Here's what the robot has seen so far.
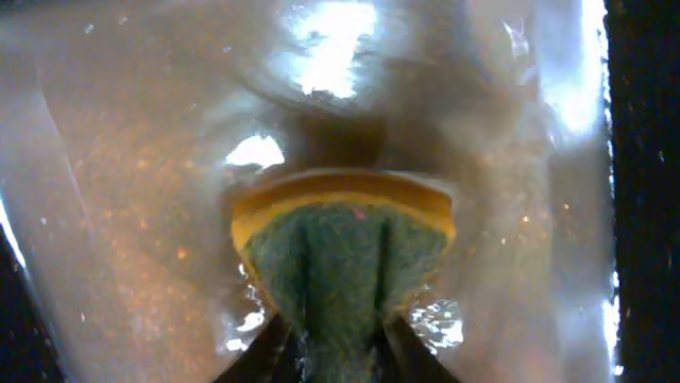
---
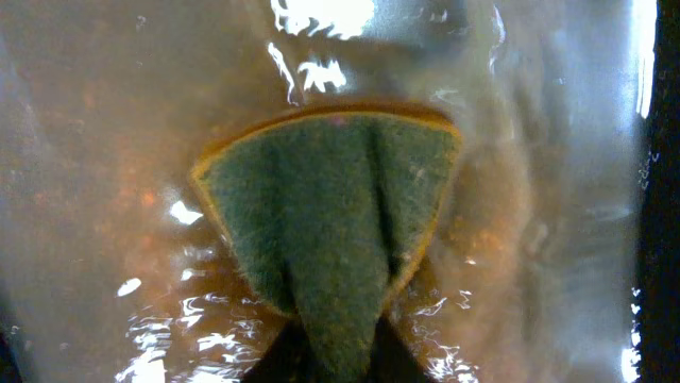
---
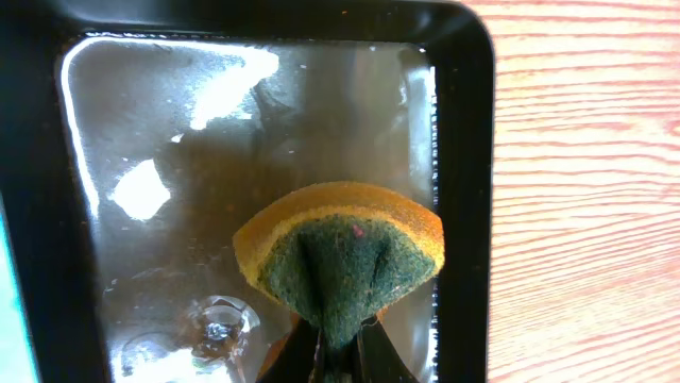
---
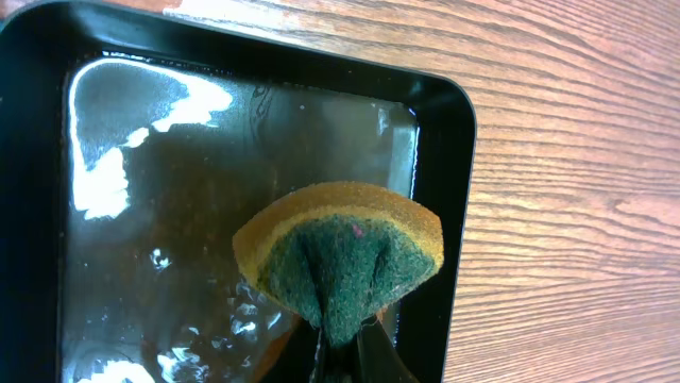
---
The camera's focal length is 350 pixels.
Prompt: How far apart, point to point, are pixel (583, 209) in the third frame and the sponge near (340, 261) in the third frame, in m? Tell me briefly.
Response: Looks like 0.245 meters.

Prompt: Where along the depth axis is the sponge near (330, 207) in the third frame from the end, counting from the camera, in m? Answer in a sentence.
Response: The sponge near (330, 207) in the third frame from the end sits about 0.079 meters away.

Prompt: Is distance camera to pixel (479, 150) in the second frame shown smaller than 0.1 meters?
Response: Yes

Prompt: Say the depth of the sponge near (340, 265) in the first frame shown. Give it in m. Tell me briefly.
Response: Around 0.077 meters.

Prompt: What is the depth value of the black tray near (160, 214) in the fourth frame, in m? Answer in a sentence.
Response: I'd estimate 0.159 meters.

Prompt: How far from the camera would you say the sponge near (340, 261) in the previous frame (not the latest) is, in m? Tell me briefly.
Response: Around 0.077 meters.

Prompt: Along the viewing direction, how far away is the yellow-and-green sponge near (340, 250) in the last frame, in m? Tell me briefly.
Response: Looks like 0.076 meters.

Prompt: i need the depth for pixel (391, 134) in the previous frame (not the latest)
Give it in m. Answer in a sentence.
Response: Pixel (391, 134) in the previous frame (not the latest) sits about 0.184 meters away.

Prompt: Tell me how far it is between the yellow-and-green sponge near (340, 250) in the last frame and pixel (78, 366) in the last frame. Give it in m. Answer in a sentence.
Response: The distance is about 0.155 meters.

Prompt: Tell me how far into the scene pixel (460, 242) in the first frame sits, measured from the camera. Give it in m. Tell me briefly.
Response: 0.099 meters.

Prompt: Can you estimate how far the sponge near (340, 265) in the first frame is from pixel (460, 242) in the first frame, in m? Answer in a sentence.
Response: It's about 0.041 meters.

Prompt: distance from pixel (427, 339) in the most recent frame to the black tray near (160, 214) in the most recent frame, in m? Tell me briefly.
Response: Estimated: 0.157 meters.

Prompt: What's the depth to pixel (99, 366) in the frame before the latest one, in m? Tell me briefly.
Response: 0.154 meters.

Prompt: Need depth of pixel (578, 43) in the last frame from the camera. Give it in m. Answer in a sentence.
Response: I'd estimate 0.257 meters.

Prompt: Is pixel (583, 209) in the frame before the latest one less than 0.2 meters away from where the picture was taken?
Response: No

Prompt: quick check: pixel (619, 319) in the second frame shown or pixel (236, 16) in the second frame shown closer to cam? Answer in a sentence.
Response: I'd say pixel (236, 16) in the second frame shown.

